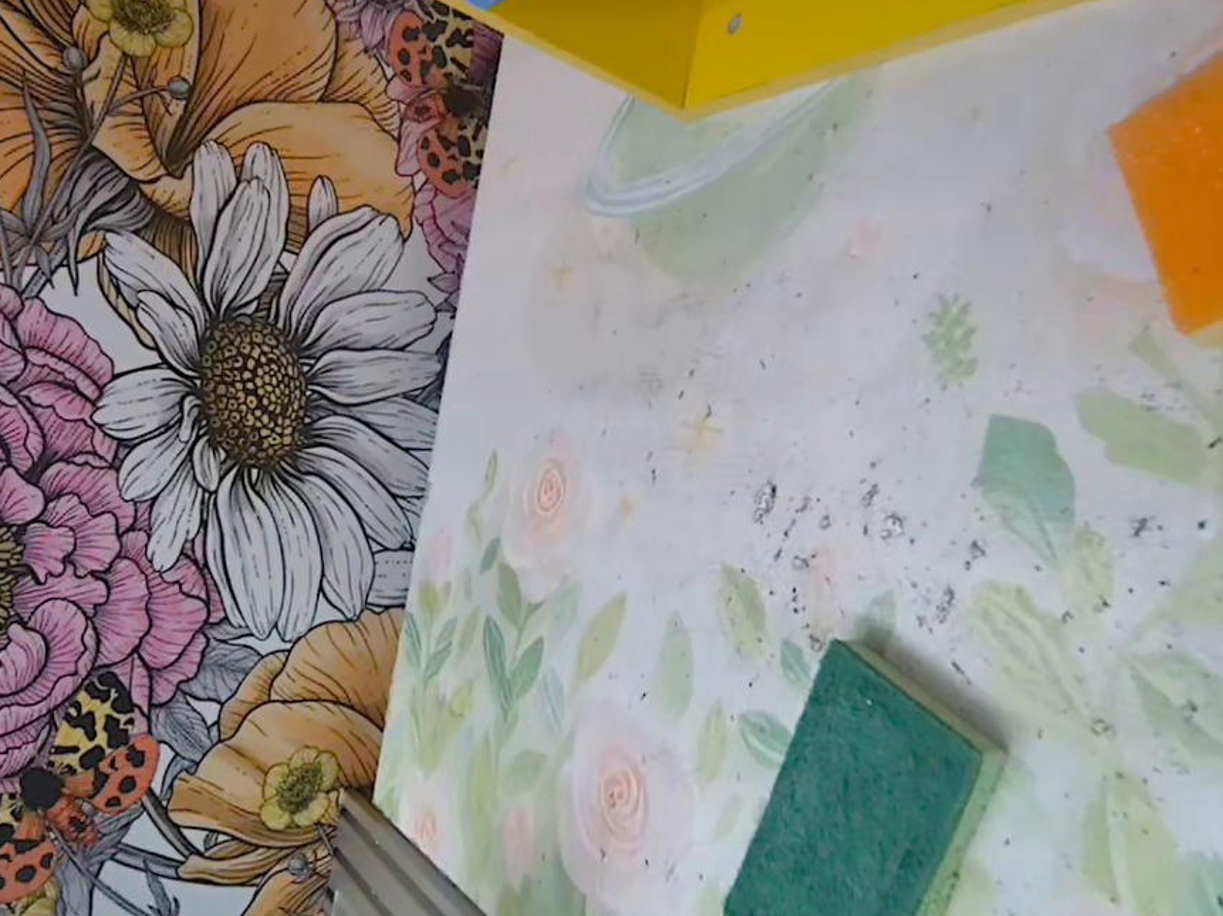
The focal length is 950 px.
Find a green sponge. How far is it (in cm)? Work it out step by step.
Position in the image: (848, 871)
Edges: (761, 819), (947, 893)
Size in pixels = sqrt((947 - 761)^2 + (893 - 819)^2) = 200 px
Real size: about 7.2 cm
Distance = focal length * real size / size in pixels = 950 * 7.2 / 200 = 34.2 cm
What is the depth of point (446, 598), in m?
0.67
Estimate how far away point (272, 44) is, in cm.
70.4
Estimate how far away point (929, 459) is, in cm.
35.6
